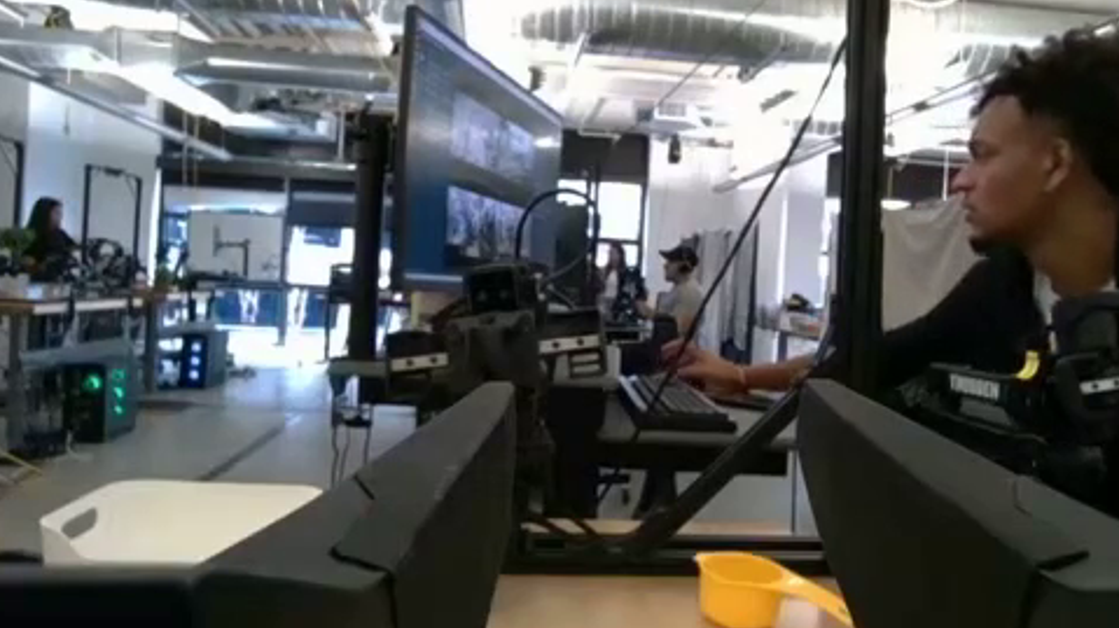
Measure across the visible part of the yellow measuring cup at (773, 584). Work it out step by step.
Physical span ≈ 5.6 cm
Opposite edges: (773, 561), (773, 626)
Span in pixels = 626 - 561 = 65 px
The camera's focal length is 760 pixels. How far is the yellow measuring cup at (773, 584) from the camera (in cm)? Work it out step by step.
Depth = focal length · physical span / span in pixels = 760 · 5.6 / 65 = 65.5 cm
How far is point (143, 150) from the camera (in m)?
5.305
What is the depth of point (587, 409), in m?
1.140
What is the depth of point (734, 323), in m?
4.683
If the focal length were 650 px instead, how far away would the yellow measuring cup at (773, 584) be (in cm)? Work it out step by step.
Depth = focal length · physical span / span in pixels = 650 · 5.6 / 65 = 56.0 cm
